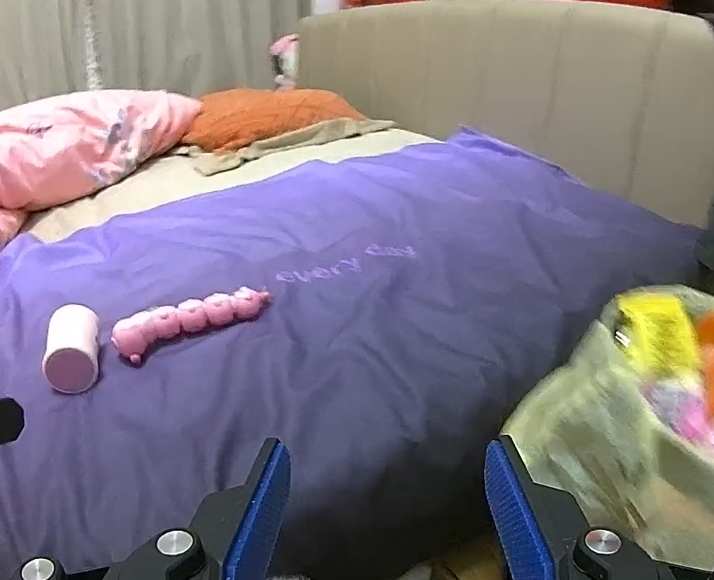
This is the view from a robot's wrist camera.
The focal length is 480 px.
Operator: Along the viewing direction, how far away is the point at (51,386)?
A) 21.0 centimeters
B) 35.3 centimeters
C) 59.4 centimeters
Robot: B
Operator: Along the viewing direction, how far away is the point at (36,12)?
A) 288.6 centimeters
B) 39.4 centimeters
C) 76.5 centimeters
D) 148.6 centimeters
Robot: D
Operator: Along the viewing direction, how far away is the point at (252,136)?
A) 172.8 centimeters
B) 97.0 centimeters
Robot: B
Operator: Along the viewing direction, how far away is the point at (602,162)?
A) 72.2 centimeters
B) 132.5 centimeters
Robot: A
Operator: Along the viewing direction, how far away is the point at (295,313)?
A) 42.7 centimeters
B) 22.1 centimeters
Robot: A
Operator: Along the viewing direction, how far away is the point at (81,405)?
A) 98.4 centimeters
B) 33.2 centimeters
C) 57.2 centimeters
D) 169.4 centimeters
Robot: B
